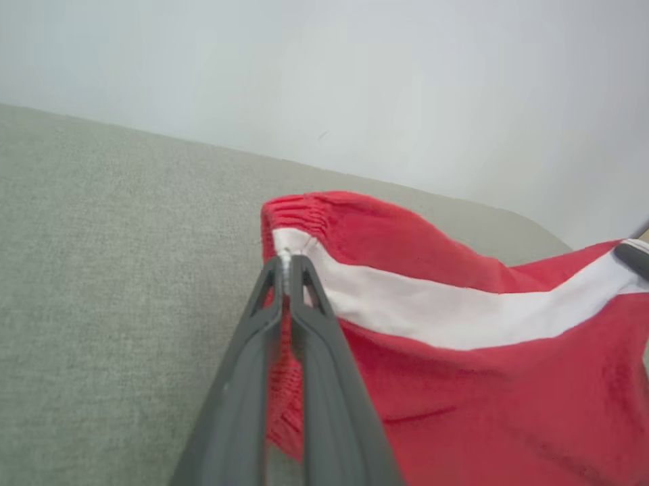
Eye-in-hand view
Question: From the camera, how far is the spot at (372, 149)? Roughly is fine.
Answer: 622 mm.

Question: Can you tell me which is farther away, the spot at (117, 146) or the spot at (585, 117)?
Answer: The spot at (585, 117).

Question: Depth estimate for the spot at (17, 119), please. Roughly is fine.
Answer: 220 mm.

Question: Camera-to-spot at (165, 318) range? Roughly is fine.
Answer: 149 mm.

